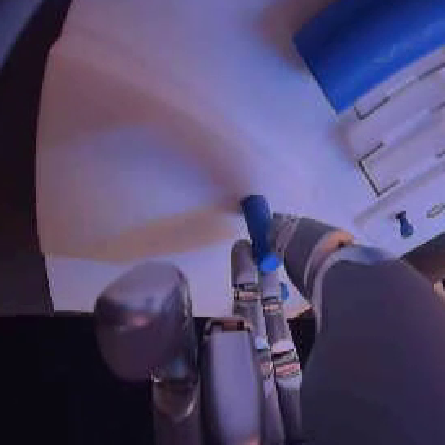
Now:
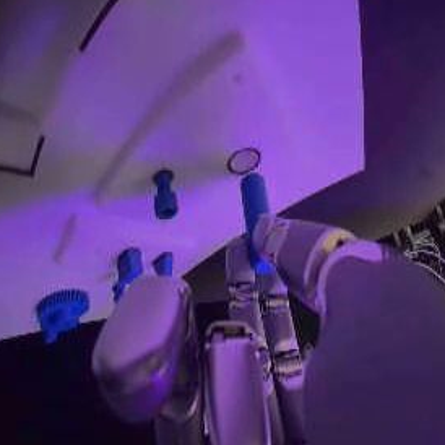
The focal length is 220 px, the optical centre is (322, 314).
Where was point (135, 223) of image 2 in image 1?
[363, 234]
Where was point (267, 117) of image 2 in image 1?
out of view
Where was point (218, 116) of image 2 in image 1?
[437, 181]
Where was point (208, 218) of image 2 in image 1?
[395, 239]
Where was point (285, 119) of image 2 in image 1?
out of view
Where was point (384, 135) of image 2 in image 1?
out of view
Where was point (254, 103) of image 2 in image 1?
out of view
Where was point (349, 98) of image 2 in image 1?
out of view
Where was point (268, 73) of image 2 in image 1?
out of view
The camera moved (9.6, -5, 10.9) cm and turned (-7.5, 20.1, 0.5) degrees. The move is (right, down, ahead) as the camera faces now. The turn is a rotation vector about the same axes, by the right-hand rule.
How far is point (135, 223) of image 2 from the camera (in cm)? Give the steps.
Same point in image 1: (363, 234)
Lens distortion: too large to triangulate
Depth ≈ 11.7 cm
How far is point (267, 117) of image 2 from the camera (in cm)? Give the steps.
Same point in image 1: out of view, so can't triangulate
Depth ≈ 10.2 cm
